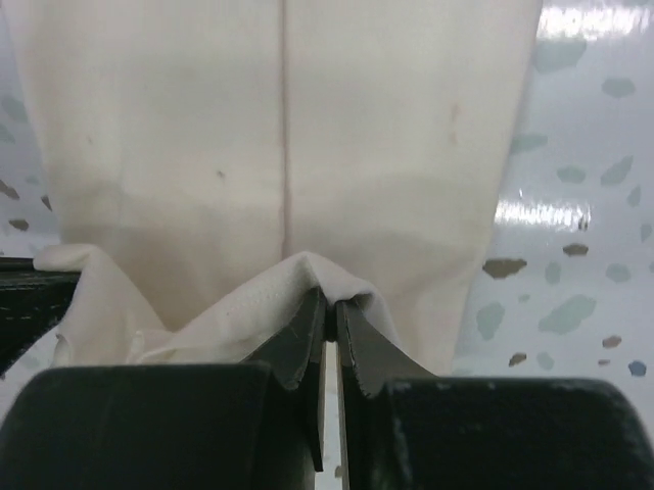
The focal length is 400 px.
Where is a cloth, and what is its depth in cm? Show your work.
Location: (221, 138)
Edge pixels: (49, 186), (497, 186)
Apparent size = 497 - 49 = 448 px
Real size ≈ 22.6 cm
Distance from the camera = focal length × real size / apparent size = 400 × 22.6 / 448 = 20.2 cm
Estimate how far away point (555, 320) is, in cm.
19.5
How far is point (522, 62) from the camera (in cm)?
15.6
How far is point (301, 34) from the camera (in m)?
0.17
